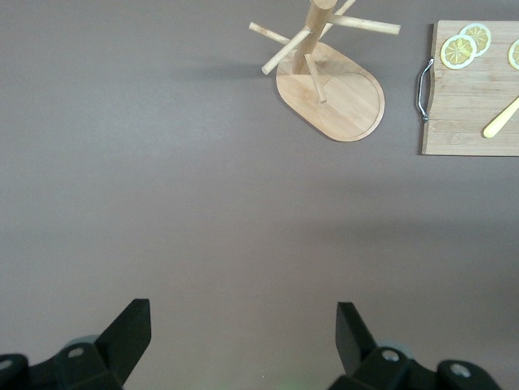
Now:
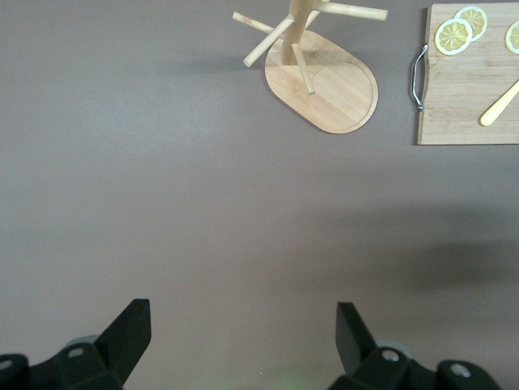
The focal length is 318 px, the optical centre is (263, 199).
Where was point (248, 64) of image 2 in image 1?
[266, 72]
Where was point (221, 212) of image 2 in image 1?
[229, 216]
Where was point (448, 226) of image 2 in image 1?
[450, 234]
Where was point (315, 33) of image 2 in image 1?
[325, 45]
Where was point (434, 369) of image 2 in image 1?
on the gripper
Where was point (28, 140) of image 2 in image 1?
[42, 139]
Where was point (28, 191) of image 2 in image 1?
[40, 190]
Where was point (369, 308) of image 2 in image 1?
[371, 314]
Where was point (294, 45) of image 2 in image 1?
[307, 55]
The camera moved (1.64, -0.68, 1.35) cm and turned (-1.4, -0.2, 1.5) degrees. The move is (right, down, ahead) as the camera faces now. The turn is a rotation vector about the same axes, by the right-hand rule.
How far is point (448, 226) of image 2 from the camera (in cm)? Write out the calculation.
Match in image 1: (450, 234)
Lens distortion: small
With the camera's turn undone = (450, 234) rotated by (1.4, 0.2, -1.5) degrees = (452, 221)
Shift in y = 221 − 226 = -5 px, too small to triangulate
Depth by eye ≈ 62.6 cm
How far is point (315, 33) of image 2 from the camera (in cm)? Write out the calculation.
Match in image 1: (325, 45)
Lens distortion: small
With the camera's turn undone = (325, 45) rotated by (1.4, 0.2, -1.5) degrees = (323, 34)
Shift in x = 323 − 315 = 8 px, too small to triangulate
Depth by eye ≈ 55.6 cm
